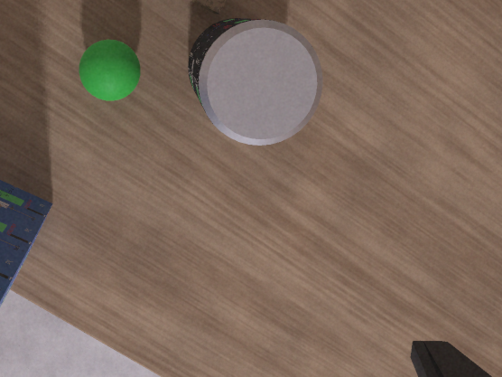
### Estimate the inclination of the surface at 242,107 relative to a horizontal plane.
Around 0°.

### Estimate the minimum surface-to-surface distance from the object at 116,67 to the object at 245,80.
Around 1.3 inches.

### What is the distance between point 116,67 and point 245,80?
Around 4.3 inches.

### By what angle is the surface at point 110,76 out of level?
Around 8°.

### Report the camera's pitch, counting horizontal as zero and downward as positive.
Around 73°.

